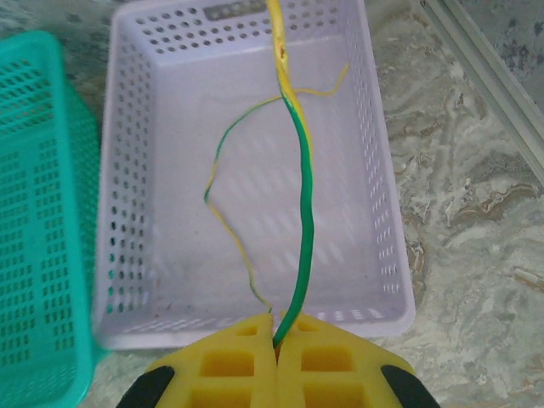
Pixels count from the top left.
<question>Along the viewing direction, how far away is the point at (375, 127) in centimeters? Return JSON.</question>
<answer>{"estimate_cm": 28.5}</answer>
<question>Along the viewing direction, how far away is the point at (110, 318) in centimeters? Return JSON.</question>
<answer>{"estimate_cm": 28.0}</answer>
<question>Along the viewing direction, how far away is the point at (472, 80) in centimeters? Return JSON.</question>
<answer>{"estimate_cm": 35.8}</answer>
